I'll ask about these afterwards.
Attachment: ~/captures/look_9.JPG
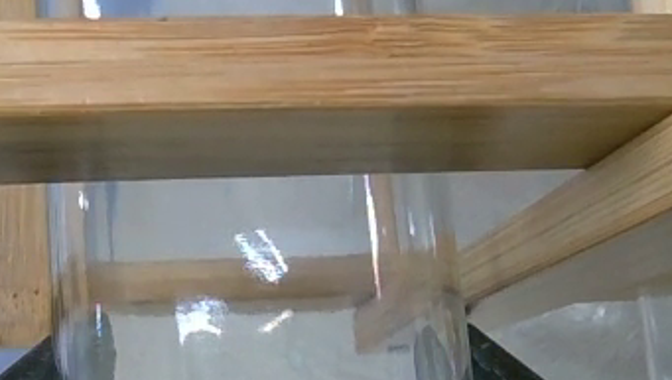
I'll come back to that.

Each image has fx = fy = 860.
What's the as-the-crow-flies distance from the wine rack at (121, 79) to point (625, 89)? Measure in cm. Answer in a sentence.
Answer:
Going straight from the wine rack at (121, 79) to point (625, 89) covers 4.4 cm.
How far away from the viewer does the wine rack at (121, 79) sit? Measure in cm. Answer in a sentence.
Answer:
Seen from the camera, the wine rack at (121, 79) lies at a depth of 7.1 cm.
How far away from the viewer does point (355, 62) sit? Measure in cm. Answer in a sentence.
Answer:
From the lens, point (355, 62) is about 7.6 cm away.
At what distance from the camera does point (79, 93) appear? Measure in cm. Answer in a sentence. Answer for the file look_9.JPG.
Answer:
Looking through the camera, point (79, 93) is about 7.0 cm away.
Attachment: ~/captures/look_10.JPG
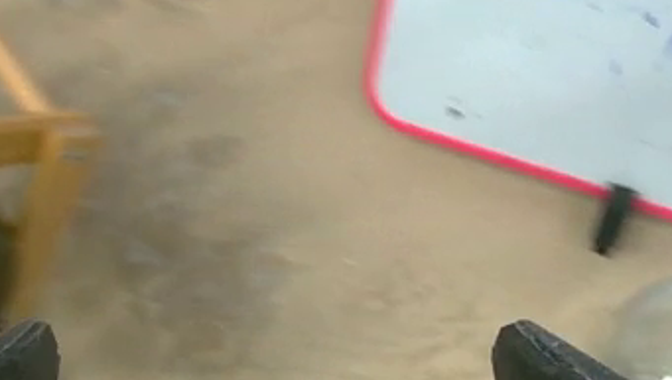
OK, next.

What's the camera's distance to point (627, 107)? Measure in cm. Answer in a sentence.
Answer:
In camera coordinates, point (627, 107) has a depth of 42.0 cm.
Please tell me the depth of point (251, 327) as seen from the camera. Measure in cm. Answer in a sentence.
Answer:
The picture puts point (251, 327) at a depth of 46.2 cm.
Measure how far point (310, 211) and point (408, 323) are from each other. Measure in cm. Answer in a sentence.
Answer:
The actual distance between point (310, 211) and point (408, 323) is close to 8.6 cm.
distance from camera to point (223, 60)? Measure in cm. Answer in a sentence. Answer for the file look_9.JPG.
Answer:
Point (223, 60) is at a depth of 7.4 cm.
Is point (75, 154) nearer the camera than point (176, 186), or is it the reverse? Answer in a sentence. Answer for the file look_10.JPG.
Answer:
Measured from the camera, the closer of point (75, 154) and point (176, 186) is point (75, 154).
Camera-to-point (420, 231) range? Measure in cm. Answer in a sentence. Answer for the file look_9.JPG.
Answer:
Point (420, 231) lies at roughly 10.3 cm from the camera.
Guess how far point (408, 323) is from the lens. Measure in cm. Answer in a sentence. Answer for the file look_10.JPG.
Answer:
Relative to the camera, point (408, 323) sits at a depth of 45.2 cm.
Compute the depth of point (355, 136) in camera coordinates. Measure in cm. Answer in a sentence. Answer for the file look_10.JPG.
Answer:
The distance between the lens and point (355, 136) is 50.3 cm.
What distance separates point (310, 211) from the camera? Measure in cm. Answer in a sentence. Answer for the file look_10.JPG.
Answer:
The camera is separated from point (310, 211) by 48.7 cm.
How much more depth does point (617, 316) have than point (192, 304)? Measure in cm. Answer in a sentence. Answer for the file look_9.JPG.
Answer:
The extra depth of point (617, 316) over point (192, 304) is 14.9 cm.
